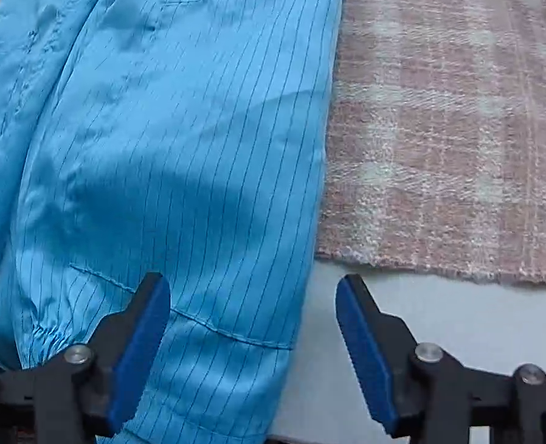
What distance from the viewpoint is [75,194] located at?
13.4cm

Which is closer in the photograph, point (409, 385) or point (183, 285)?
point (409, 385)

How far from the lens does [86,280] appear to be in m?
0.136

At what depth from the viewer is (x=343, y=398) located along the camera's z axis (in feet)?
0.426

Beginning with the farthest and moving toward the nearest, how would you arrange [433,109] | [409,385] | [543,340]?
[433,109], [543,340], [409,385]

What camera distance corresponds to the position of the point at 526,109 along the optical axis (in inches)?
5.26

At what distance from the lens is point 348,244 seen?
0.466ft

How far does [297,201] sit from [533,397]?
0.090 m

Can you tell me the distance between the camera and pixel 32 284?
0.134m

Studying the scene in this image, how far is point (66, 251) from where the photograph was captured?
14.1cm

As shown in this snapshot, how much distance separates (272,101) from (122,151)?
5.7 centimetres

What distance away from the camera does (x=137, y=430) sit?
0.116 meters

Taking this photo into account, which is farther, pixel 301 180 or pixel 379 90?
pixel 379 90

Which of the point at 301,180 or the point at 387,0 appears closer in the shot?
the point at 301,180

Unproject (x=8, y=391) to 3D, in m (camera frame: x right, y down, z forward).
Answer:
(-0.058, 0.040, 0.062)

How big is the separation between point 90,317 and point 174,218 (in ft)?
0.174

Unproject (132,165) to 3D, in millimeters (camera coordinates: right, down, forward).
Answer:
(-50, -19, 126)

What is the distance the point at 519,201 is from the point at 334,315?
87 millimetres

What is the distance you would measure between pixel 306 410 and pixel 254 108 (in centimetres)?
11.4

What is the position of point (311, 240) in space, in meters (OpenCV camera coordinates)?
(0.012, 0.006, 0.120)

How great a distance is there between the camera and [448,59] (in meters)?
0.148

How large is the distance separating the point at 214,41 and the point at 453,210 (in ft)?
0.390

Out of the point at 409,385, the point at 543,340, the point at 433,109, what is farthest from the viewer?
the point at 433,109
